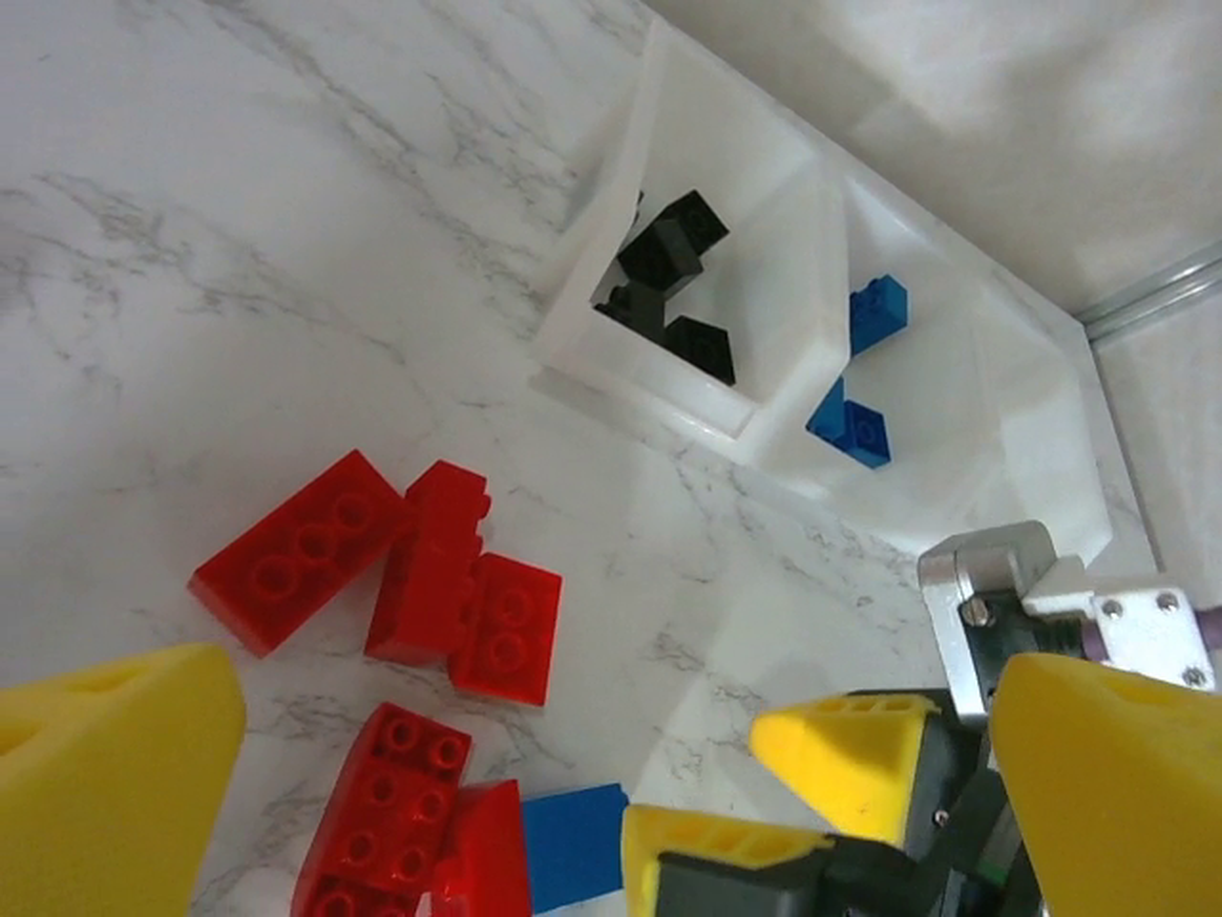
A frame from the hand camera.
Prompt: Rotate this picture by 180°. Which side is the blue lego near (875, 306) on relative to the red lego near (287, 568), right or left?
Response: left

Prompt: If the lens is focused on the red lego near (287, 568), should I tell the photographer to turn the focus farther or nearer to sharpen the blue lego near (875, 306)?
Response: farther

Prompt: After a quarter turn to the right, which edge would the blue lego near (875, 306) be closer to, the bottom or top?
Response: bottom

